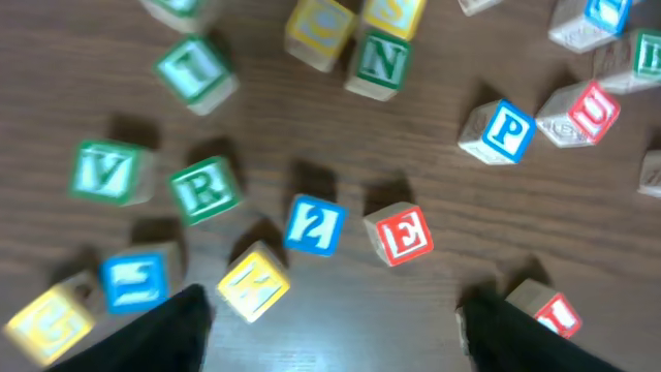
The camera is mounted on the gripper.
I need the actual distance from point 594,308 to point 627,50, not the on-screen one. 19.1cm
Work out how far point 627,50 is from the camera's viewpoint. 22.5cm
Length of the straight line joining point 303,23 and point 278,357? 20.9cm
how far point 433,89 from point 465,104 2.6cm
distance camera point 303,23 18.7cm
